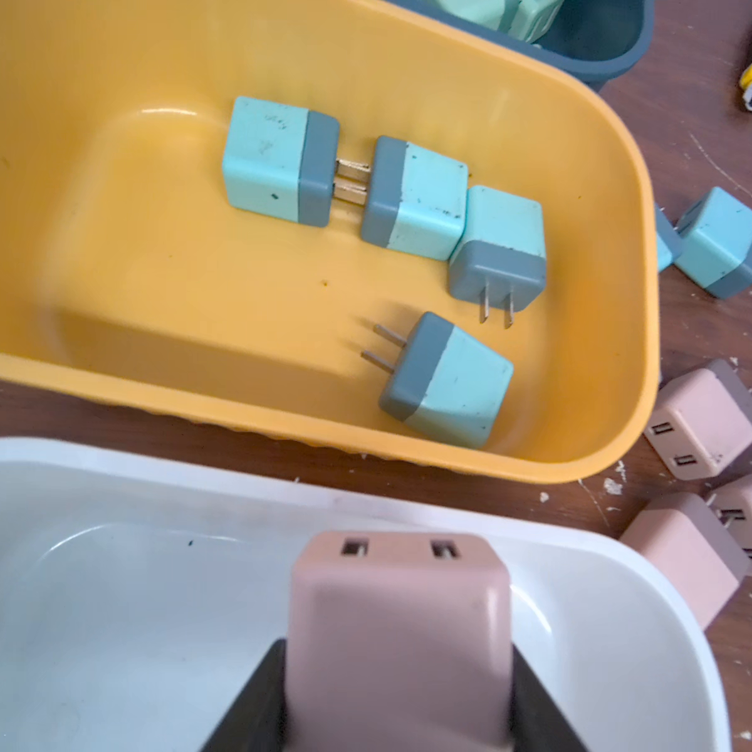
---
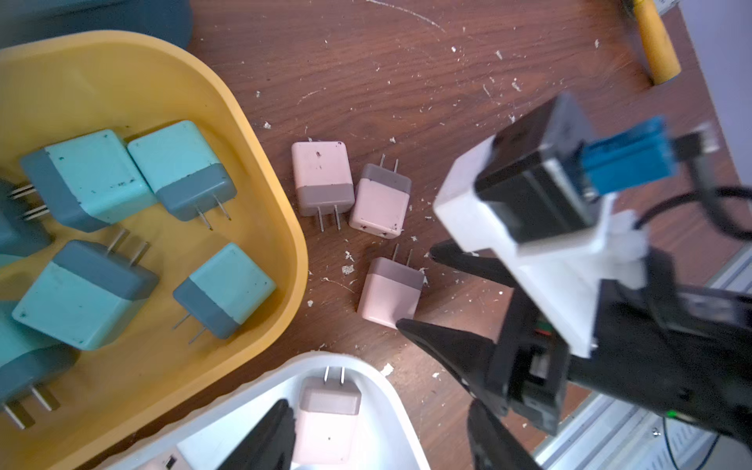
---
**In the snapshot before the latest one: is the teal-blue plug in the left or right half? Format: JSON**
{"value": "right"}

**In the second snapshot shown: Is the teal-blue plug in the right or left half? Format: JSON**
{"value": "left"}

